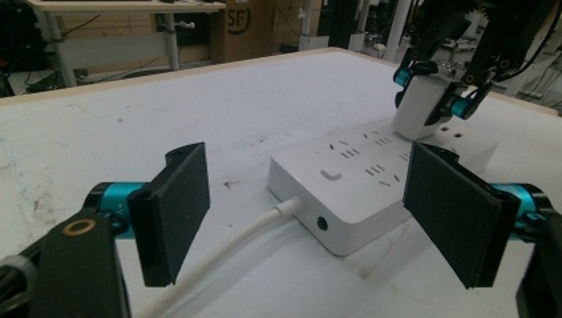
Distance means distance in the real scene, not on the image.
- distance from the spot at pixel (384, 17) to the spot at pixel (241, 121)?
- around 9.9 ft
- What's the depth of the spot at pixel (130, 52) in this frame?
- around 5.4 ft
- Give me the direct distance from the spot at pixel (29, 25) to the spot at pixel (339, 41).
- around 6.8 ft
